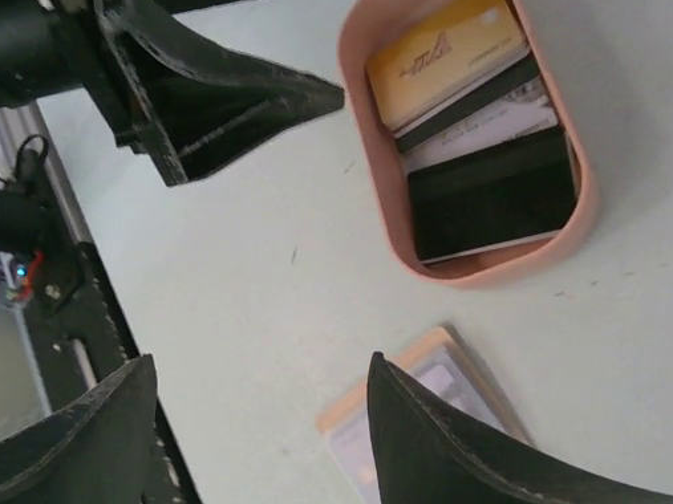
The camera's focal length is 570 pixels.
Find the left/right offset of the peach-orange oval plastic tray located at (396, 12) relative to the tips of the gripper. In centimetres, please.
8.0 cm right
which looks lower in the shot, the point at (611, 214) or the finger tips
the finger tips
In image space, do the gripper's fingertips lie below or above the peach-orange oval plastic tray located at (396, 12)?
below
